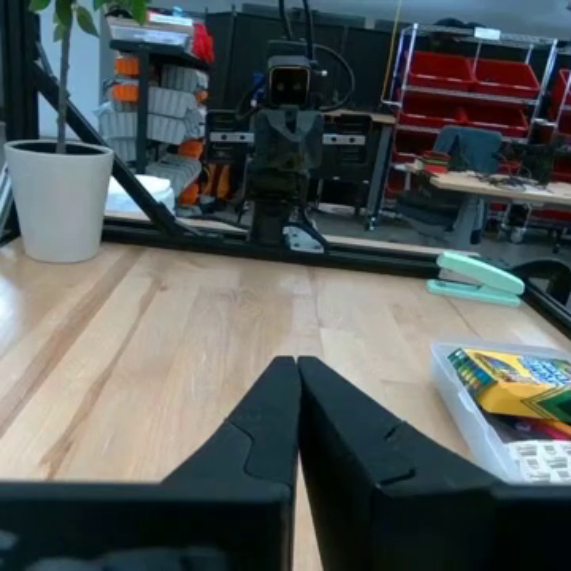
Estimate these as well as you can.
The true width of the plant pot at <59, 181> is eleven centimetres.
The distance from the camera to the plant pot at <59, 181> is sixty centimetres.
